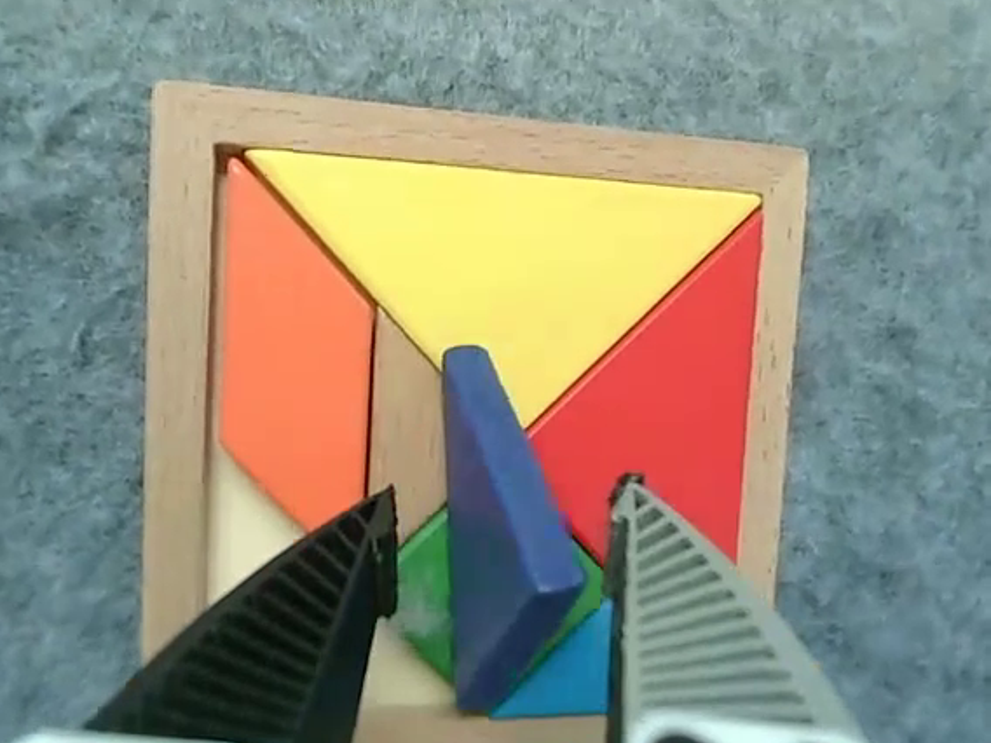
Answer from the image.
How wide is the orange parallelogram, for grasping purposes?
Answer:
26 millimetres
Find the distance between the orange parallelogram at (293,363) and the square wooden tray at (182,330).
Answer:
19 millimetres
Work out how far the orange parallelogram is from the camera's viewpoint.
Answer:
135 millimetres
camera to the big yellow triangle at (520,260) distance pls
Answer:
141 millimetres
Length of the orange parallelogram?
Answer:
50 millimetres
